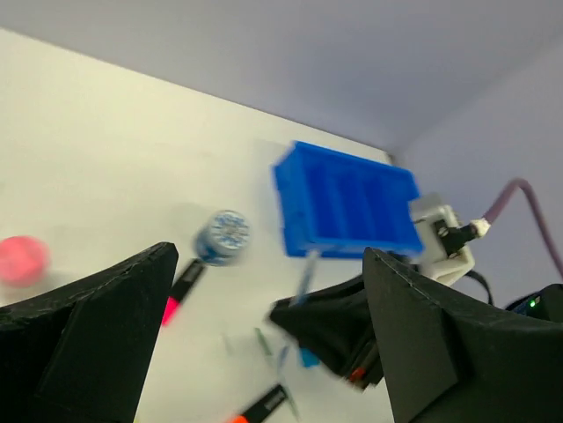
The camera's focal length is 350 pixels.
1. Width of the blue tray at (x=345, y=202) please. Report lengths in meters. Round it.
Somewhere near 0.21 meters.
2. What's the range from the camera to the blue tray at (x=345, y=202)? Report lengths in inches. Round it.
Its depth is about 29 inches.
